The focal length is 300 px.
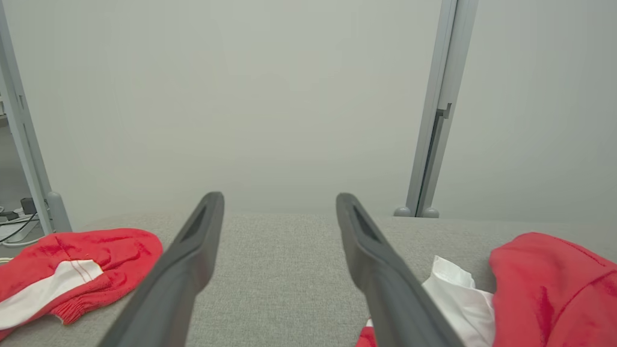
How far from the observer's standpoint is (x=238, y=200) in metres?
0.76

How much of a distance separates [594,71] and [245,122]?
76.4 cm

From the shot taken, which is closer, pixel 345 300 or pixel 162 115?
pixel 345 300

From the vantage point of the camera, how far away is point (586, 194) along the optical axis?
741 millimetres

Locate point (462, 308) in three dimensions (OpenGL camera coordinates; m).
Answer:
(0.134, -0.118, -0.258)

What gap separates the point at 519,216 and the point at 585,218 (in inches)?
6.68

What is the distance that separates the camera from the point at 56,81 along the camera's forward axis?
2.148 feet

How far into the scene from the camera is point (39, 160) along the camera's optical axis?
0.73 m

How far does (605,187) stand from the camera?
733mm

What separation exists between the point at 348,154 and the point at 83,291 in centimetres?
57.4

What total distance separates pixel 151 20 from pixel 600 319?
2.664 ft

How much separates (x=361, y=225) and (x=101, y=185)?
0.88 meters

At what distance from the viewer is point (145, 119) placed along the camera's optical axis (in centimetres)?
68.7

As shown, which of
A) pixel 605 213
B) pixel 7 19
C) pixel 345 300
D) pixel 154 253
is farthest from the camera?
pixel 605 213

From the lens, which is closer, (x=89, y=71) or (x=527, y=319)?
(x=527, y=319)

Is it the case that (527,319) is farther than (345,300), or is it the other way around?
(345,300)

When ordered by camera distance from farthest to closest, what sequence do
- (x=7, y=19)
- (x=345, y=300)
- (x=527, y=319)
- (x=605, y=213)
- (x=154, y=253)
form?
1. (x=605, y=213)
2. (x=7, y=19)
3. (x=154, y=253)
4. (x=345, y=300)
5. (x=527, y=319)

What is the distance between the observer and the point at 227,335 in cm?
24.1

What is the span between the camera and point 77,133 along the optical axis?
70.1cm

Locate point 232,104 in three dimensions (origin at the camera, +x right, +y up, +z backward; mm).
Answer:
(-175, 159, -674)

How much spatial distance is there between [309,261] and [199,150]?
488 mm

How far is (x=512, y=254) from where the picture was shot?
0.30 meters

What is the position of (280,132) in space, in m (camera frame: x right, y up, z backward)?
(-0.066, 0.096, -0.698)
